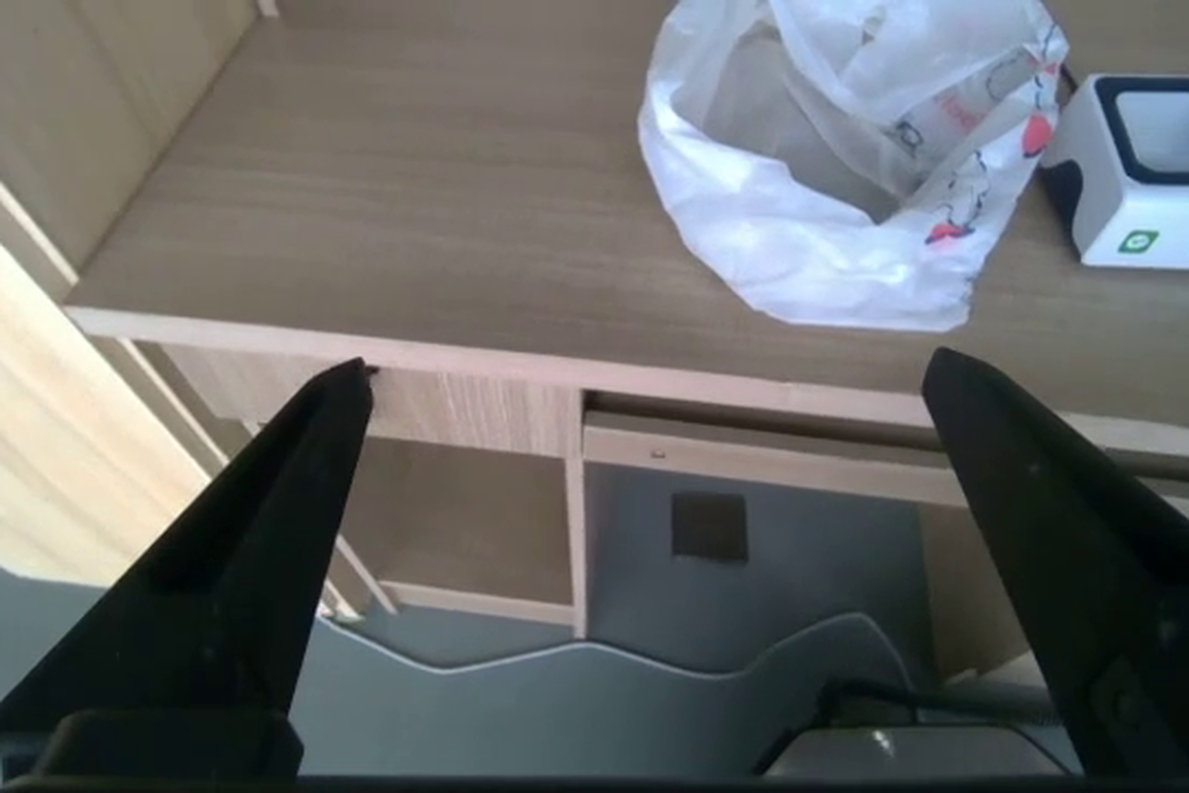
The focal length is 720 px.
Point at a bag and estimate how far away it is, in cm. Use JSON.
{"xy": [848, 117], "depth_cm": 52.7}
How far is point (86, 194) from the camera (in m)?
0.45
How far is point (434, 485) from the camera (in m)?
1.03
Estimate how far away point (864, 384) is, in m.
0.41
